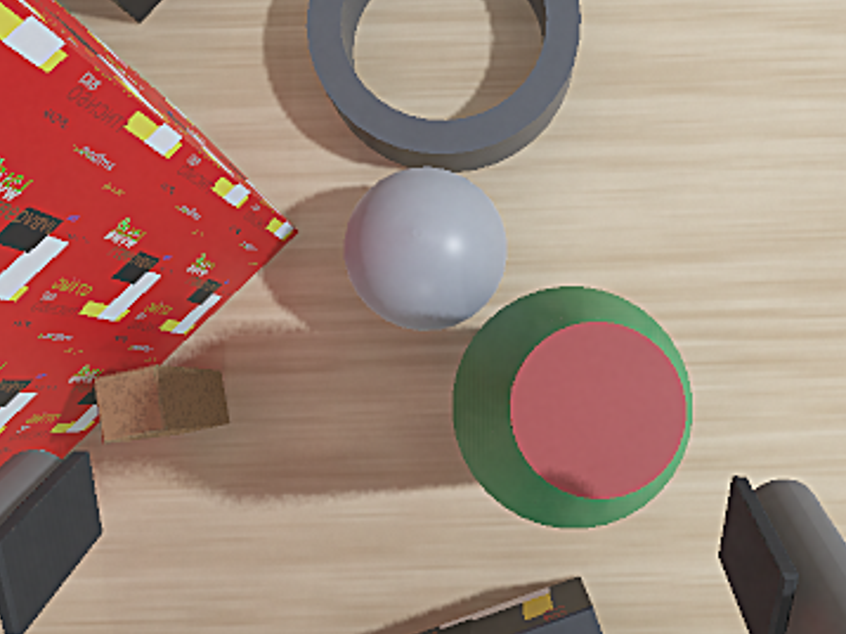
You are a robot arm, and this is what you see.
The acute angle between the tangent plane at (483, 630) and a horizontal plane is 90 deg.
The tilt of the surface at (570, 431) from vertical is 90 deg.
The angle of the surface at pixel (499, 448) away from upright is 25 deg.
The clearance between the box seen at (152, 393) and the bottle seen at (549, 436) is 9.1 cm.
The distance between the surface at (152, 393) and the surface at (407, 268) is 8.7 cm.
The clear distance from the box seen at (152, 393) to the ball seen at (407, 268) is 6.2 cm.
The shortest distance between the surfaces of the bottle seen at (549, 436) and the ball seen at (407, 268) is 1.2 cm.
